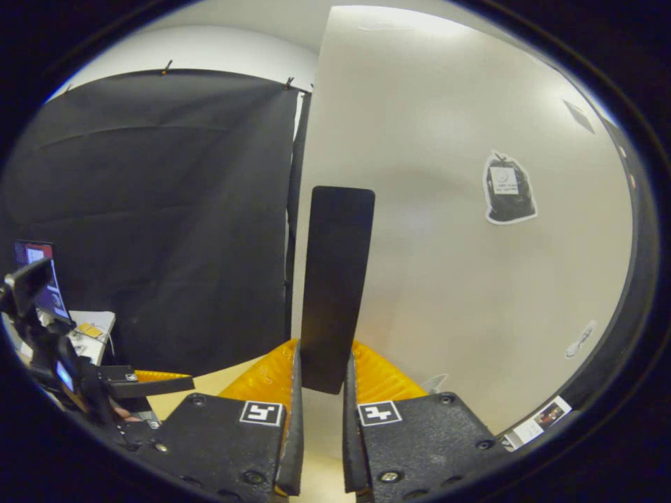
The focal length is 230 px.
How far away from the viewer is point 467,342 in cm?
15.2

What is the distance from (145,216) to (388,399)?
55.1 centimetres

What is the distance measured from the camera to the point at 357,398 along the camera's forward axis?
0.227ft

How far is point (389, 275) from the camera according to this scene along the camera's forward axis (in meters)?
0.188

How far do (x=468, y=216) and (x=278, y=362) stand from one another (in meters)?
0.168

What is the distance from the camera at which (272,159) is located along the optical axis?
495 millimetres

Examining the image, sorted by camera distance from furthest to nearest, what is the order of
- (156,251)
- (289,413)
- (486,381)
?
(156,251), (486,381), (289,413)

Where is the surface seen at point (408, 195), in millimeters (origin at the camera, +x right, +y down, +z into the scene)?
(60, -52, 170)

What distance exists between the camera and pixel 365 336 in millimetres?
206

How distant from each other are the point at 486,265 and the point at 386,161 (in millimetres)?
126

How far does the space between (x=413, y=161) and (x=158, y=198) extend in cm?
51.5

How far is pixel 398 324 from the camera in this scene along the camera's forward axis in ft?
0.615

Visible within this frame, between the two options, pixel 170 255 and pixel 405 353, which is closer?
pixel 405 353

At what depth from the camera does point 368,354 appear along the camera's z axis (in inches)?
4.39

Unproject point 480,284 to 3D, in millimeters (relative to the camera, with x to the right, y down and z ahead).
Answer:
(113, 28, 146)

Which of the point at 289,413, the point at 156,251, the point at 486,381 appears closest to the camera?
the point at 289,413

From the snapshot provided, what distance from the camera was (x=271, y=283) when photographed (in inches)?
20.20

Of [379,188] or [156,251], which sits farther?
[156,251]

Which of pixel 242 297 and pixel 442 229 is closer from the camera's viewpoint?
pixel 442 229

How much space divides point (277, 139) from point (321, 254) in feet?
1.735

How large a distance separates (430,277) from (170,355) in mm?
635

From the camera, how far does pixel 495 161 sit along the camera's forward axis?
0.125 metres

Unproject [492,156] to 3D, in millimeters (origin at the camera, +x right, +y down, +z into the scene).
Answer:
(122, -82, 125)
